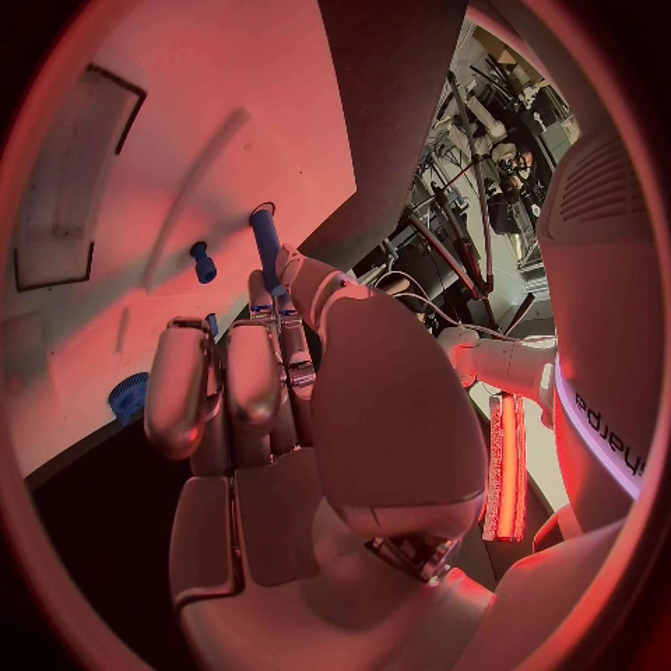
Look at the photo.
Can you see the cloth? no
